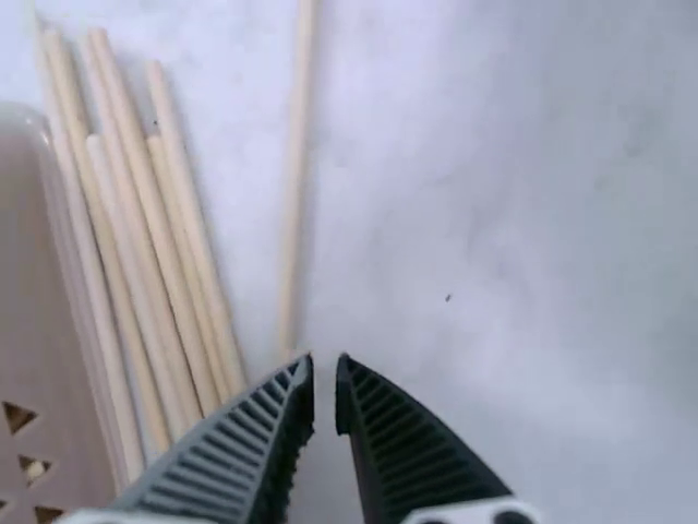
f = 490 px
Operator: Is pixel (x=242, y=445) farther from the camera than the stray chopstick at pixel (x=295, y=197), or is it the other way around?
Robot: the stray chopstick at pixel (x=295, y=197)
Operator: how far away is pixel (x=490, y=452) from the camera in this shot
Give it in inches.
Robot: approximately 6.2 inches
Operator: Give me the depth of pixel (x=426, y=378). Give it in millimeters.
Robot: approximately 156 millimeters
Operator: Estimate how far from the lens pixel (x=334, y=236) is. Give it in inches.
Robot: approximately 5.9 inches
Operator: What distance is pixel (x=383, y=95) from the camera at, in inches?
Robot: approximately 5.3 inches
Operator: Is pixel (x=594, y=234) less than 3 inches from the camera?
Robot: no
